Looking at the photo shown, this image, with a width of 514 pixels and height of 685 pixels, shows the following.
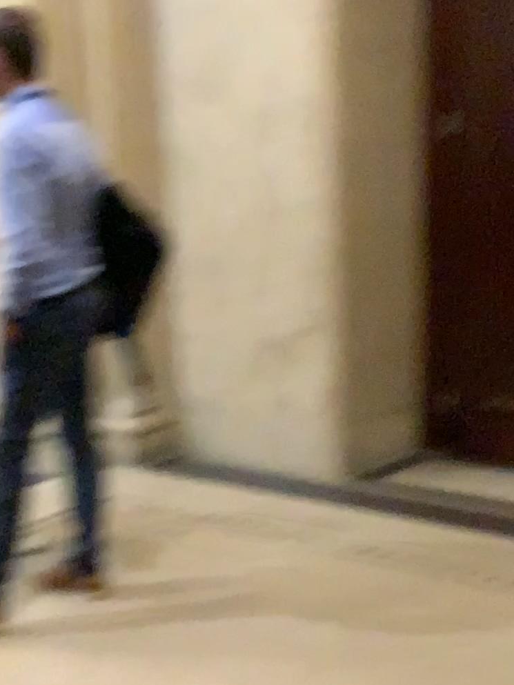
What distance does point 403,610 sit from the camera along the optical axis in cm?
336

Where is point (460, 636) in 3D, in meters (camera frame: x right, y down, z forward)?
(0.59, 0.85, 3.16)

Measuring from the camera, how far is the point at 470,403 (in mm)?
4909

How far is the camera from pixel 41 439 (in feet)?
11.1

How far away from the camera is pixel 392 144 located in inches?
184

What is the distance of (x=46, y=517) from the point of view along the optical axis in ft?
11.4

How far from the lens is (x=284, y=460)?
16.0 feet

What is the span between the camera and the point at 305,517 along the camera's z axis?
4.24 metres

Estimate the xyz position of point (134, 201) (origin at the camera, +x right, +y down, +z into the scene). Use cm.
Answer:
(-54, -62, 503)

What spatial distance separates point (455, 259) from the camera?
483 centimetres

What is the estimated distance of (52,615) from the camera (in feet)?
11.2

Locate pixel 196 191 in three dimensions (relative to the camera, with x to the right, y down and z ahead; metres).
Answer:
(-0.26, -0.65, 4.87)
